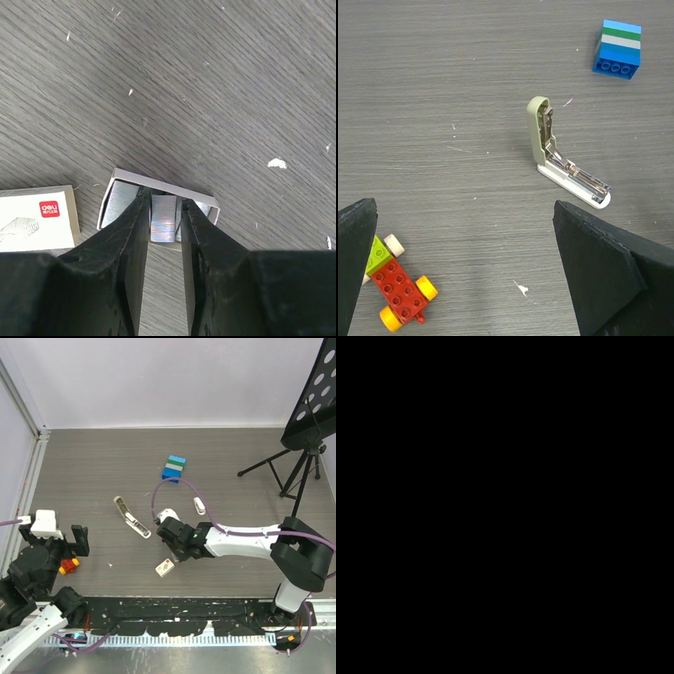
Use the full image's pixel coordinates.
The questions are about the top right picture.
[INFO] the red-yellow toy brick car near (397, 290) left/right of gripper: left
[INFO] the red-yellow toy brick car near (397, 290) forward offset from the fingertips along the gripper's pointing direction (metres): 0.03
